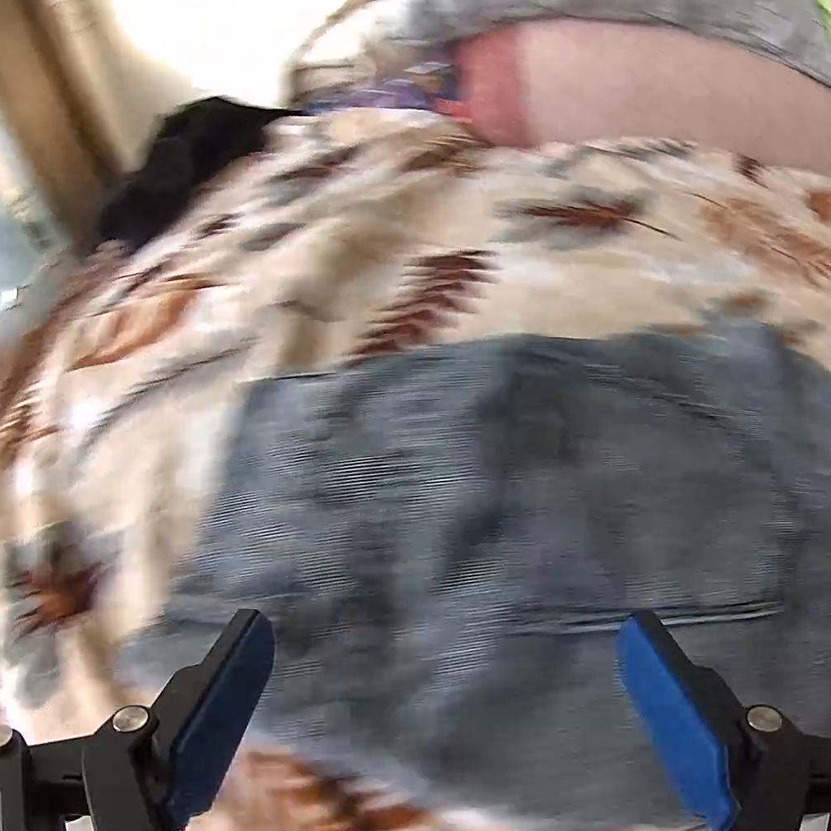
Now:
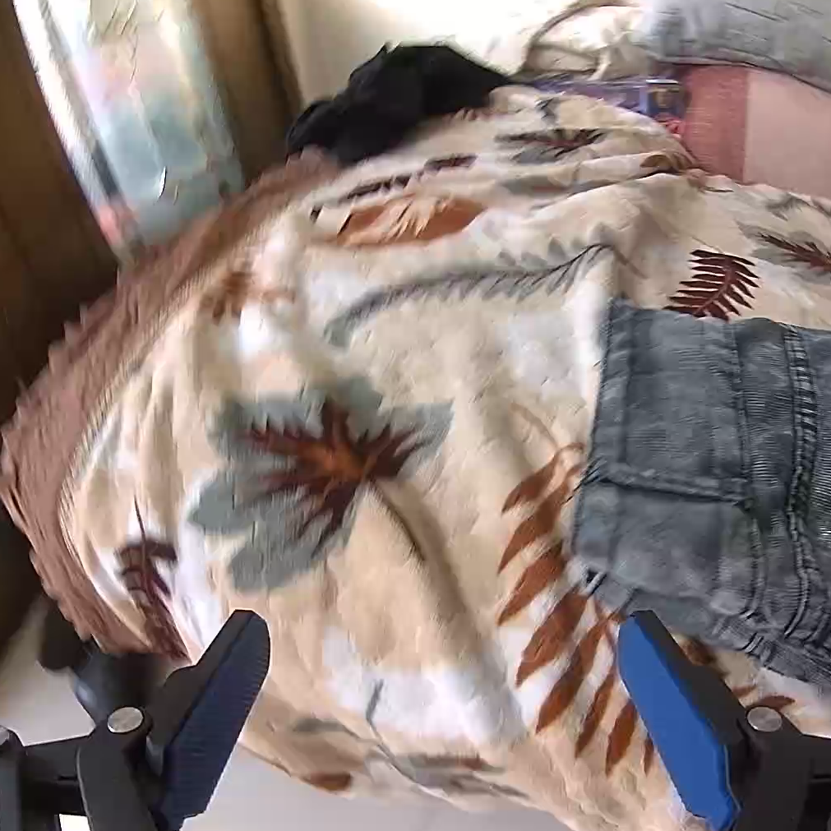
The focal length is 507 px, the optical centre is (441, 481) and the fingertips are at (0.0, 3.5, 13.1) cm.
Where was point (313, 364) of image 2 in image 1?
[51, 504]
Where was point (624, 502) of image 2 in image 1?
[167, 641]
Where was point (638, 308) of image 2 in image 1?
[274, 381]
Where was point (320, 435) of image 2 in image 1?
[50, 575]
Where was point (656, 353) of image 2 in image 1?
[253, 446]
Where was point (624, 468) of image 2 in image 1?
[185, 600]
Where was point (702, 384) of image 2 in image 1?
[281, 476]
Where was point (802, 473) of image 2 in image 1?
[369, 568]
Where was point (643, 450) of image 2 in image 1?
[209, 573]
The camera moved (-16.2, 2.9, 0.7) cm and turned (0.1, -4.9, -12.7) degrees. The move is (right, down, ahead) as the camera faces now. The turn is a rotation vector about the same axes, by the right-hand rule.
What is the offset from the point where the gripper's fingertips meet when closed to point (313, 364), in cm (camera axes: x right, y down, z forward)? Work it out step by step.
Match in image 1: (51, 504)
Lens distortion: too large to triangulate
Depth by eye: about 28.3 cm
Right of the camera: about -7.4 cm
Down from the camera: about -6.8 cm
From the fingertips = (right, down, depth) - fingertips = (-7.4, -6.8, 28.3) - (0.0, 3.5, 13.1) = (-7.4, -10.3, 15.2) cm
Would closing now pinch that exact spot? no
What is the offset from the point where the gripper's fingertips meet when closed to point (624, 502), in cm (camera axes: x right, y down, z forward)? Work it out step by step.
Match in image 1: (167, 641)
Lens distortion: too large to triangulate
Depth by eye: about 16.8 cm
Right of the camera: about 6.4 cm
Down from the camera: about 0.7 cm
From the fingertips = (right, down, depth) - fingertips = (6.4, 0.7, 16.8) - (0.0, 3.5, 13.1) = (6.4, -2.8, 3.7) cm
Would closing now pinch that exact spot? no
